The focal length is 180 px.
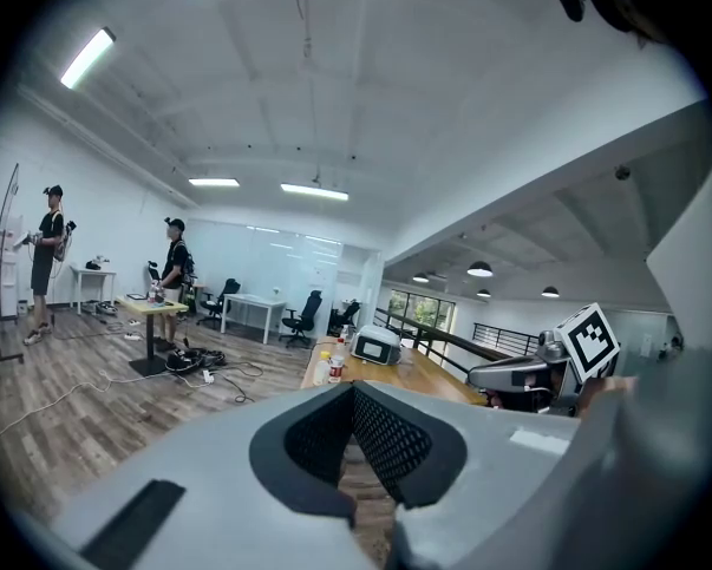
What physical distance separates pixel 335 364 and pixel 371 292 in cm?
361.3

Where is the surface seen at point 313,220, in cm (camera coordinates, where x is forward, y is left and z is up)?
(412.1, 102.0, 157.3)

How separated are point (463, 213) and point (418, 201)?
1.473 m

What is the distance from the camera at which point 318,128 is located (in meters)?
2.409

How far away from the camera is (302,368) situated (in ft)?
7.848

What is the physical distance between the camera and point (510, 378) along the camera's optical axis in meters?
0.157

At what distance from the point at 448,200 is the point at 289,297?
11.697ft

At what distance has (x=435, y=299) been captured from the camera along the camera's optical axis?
7236 millimetres

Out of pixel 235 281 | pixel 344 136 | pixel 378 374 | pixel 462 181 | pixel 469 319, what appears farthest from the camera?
pixel 469 319

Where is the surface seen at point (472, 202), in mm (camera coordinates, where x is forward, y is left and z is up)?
(1467, -1121, 803)

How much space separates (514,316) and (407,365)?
726.4 cm

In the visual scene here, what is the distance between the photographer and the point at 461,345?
54.33 inches

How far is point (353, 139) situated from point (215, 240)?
12.958ft

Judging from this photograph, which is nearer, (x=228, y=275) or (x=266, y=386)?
(x=266, y=386)

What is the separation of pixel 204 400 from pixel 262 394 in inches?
22.91

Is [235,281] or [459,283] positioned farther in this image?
[459,283]

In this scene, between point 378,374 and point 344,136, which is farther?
point 344,136

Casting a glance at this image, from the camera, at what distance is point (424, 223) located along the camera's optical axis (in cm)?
251.4

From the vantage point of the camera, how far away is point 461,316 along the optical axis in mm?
7395

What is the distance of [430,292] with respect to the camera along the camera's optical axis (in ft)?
23.541

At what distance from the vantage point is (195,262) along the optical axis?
366.2 centimetres

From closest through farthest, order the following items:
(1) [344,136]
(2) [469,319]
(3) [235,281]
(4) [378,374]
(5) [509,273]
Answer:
(4) [378,374]
(1) [344,136]
(3) [235,281]
(5) [509,273]
(2) [469,319]

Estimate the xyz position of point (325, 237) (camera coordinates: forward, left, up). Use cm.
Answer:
(412.2, 72.3, 112.1)
